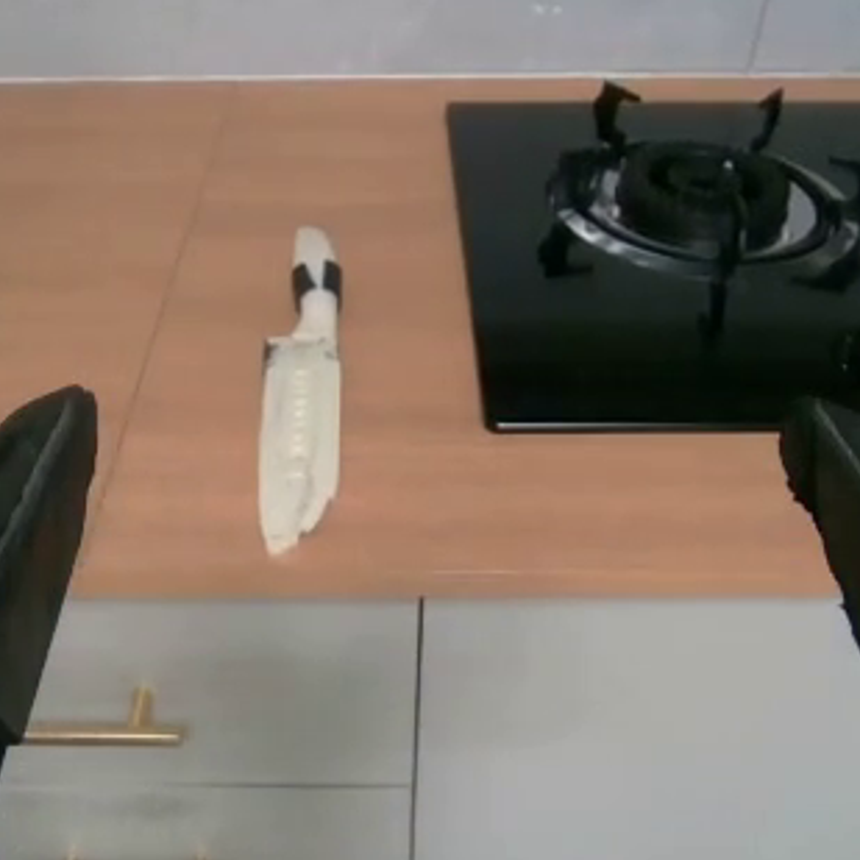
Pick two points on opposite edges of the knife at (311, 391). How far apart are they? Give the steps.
Real size ≈ 3.9 cm
Edges: (263, 391), (340, 391)
Size in pixels = 340 − 263 = 77 px
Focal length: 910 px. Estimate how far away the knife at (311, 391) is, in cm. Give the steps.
Distance from the camera = focal length × real size ÷ size in pixels = 910 × 3.9 ÷ 77 = 46.1 cm
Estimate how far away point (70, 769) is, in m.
0.563
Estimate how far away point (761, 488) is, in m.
0.413
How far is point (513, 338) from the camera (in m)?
0.484
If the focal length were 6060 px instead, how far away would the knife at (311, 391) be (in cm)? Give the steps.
Distance from the camera = focal length × real size ÷ size in pixels = 6060 × 3.9 ÷ 77 = 306.9 cm
